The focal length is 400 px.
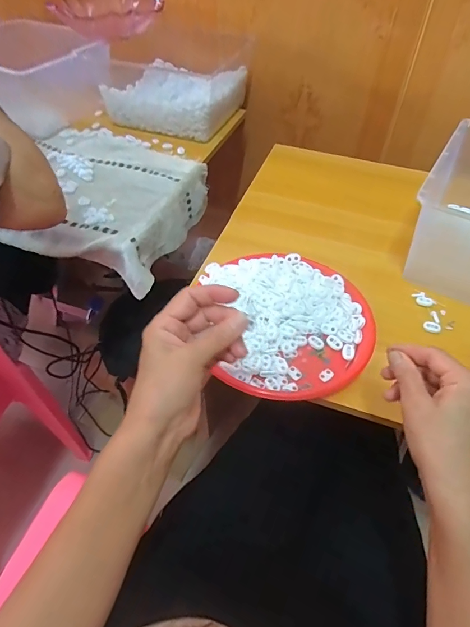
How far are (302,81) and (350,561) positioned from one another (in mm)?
946

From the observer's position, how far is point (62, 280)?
1105 mm

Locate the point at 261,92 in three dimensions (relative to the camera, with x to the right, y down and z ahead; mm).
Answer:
(64, -534, 968)

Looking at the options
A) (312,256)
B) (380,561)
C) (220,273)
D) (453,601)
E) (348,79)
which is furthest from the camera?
(348,79)

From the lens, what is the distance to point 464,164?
68.2 centimetres

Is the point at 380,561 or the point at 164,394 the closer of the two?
the point at 164,394

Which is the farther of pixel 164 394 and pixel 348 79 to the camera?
pixel 348 79

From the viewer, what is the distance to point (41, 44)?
837 millimetres

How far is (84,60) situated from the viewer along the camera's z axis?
2.671 ft

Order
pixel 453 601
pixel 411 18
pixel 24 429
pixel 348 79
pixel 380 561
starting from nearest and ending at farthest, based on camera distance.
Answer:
1. pixel 453 601
2. pixel 380 561
3. pixel 411 18
4. pixel 348 79
5. pixel 24 429

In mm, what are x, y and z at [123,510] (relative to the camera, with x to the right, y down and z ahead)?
(-85, 149, 303)

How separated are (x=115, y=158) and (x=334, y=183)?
1.398 feet

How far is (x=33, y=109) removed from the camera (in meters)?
0.784

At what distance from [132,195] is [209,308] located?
0.459 metres

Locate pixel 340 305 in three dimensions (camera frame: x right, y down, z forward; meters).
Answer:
(0.141, -0.010, 0.538)

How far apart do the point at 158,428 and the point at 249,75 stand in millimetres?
922

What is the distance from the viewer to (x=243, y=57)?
92.3 cm

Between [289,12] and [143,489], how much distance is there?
959mm

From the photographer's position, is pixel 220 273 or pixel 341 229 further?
pixel 341 229

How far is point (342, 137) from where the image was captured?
3.210 feet

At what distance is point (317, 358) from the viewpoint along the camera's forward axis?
0.505 m

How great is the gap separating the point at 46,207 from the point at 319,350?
1.198ft

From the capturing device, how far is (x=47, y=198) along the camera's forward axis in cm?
44.5
